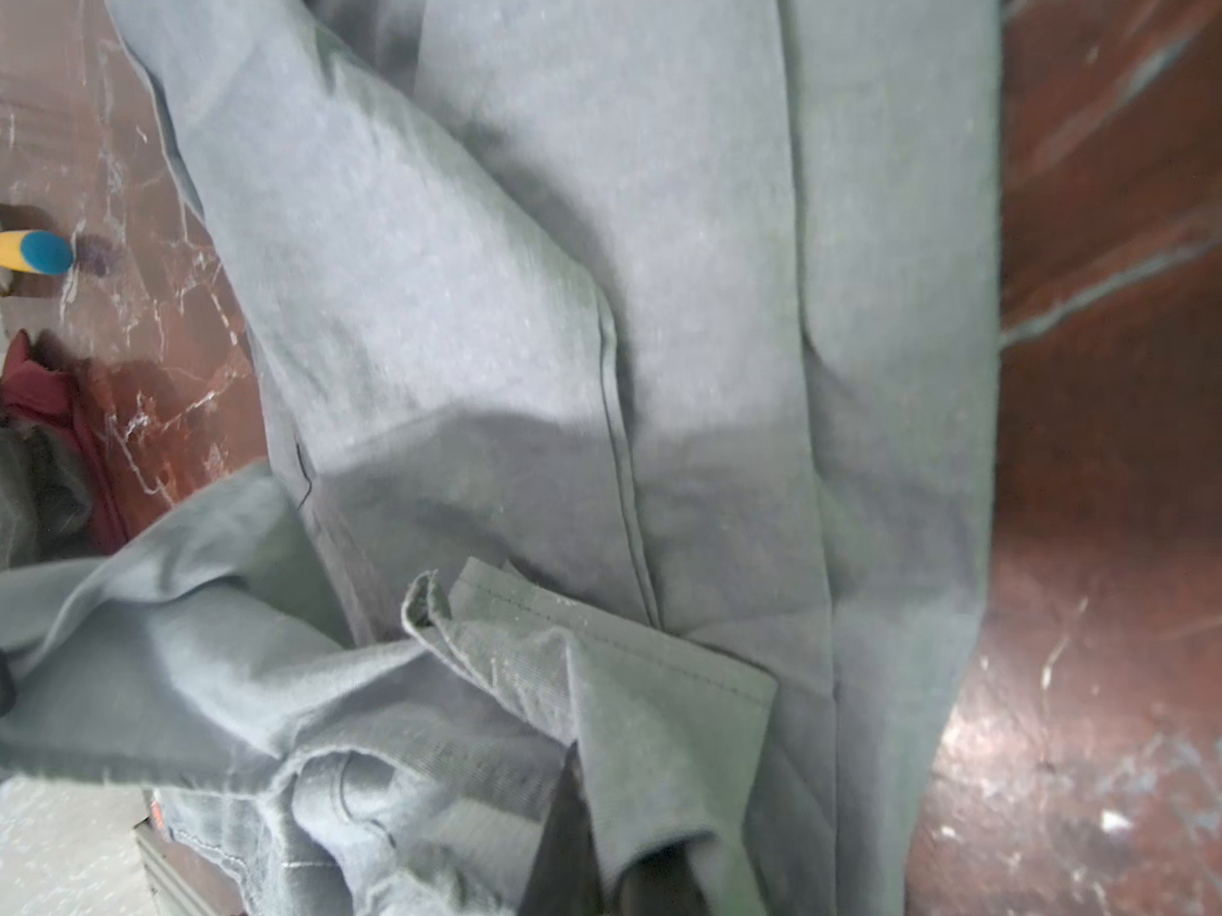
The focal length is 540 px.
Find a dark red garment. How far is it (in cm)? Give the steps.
Location: (36, 392)
Opposite edges: (8, 348), (122, 520)
Apparent size = sqrt((122 - 8)^2 + (520 - 348)^2) = 206 px
Actual size: about 16.3 cm
Distance = focal length * actual size / apparent size = 540 * 16.3 / 206 = 42.7 cm
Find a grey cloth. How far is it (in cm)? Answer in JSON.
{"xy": [353, 773], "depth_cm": 13.1}
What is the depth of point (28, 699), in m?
0.14
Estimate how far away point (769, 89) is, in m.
0.10
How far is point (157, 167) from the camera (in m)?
0.27
